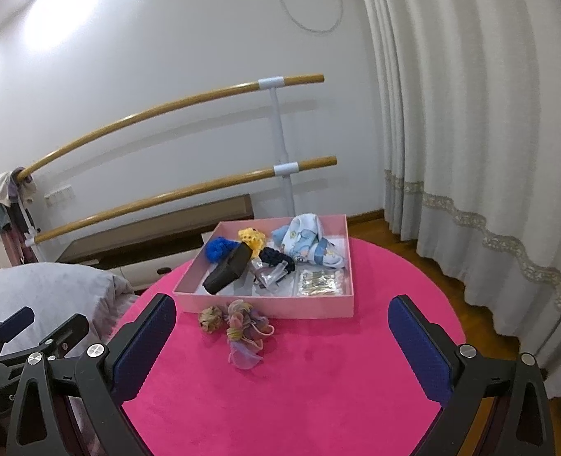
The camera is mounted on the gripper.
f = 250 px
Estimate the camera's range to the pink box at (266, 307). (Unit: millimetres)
340mm

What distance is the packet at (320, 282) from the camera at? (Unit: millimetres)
364mm

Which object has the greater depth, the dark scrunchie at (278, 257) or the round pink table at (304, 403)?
the dark scrunchie

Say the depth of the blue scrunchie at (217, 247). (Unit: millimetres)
474mm

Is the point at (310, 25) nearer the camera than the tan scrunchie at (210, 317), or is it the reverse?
the tan scrunchie at (210, 317)

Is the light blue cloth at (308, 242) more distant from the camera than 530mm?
no

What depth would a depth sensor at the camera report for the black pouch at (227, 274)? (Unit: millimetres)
346mm

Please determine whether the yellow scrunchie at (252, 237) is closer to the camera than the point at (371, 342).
no

